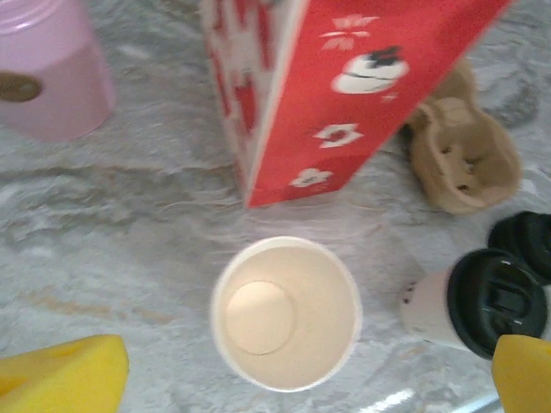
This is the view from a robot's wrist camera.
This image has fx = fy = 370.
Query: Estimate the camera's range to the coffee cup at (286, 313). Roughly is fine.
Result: approximately 32 cm
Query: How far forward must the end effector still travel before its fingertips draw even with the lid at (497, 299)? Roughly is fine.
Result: approximately 15 cm
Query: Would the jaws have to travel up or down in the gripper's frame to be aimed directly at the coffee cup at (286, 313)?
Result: down
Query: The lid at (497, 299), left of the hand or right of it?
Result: right
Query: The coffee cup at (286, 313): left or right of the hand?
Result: left
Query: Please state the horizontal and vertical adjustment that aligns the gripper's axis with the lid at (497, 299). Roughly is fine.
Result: right: 14 cm / down: 10 cm
